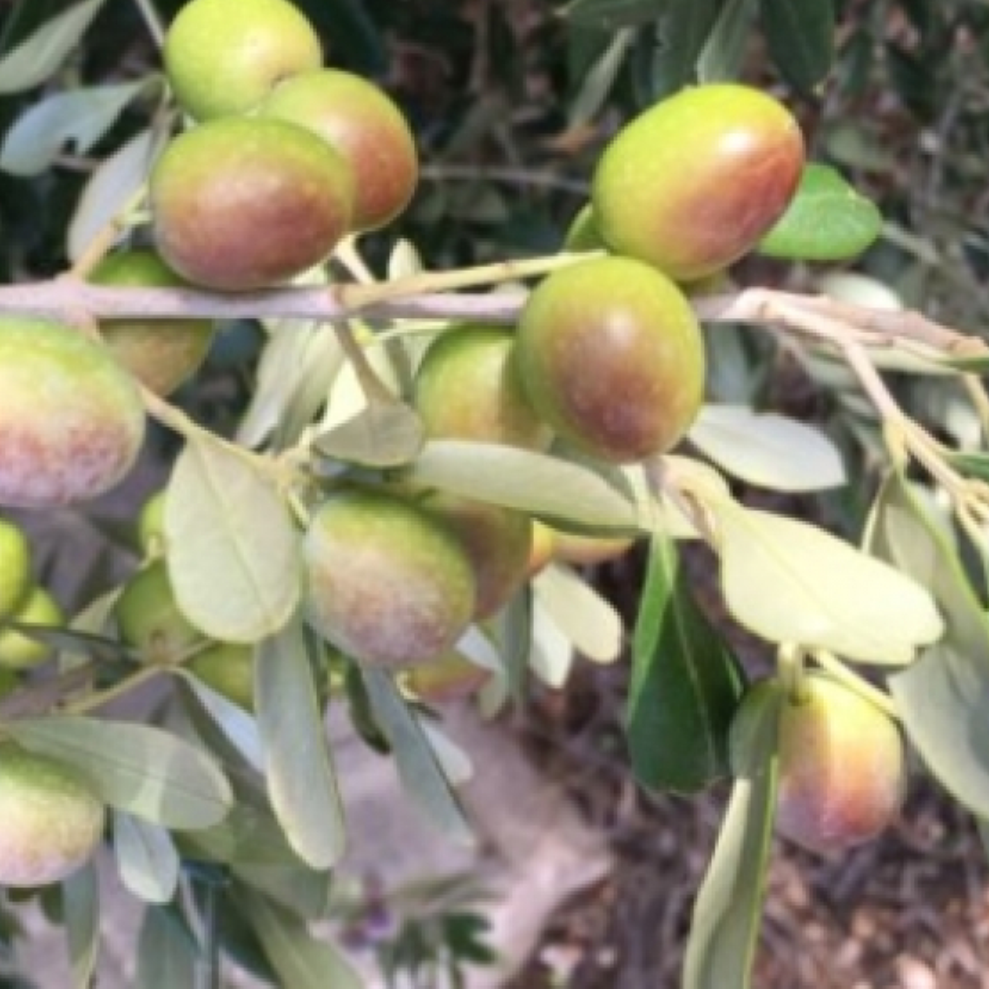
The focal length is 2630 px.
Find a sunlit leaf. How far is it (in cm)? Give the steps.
Location: (232, 545)
Endpoints: (201, 438), (255, 641)
Apparent size = sqrt((255 - 201)**2 + (641 - 438)**2) = 210 px
True size ~ 2.1 cm
Depth = focal length * true size / apparent size = 2630 * 2.1 / 210 = 26.3 cm
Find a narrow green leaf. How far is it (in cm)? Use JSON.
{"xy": [966, 691], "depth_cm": 25.5}
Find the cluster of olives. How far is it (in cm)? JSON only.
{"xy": [267, 148], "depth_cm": 26.0}
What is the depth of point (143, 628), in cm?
33.2
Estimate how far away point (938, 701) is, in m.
0.257
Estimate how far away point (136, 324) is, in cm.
28.1
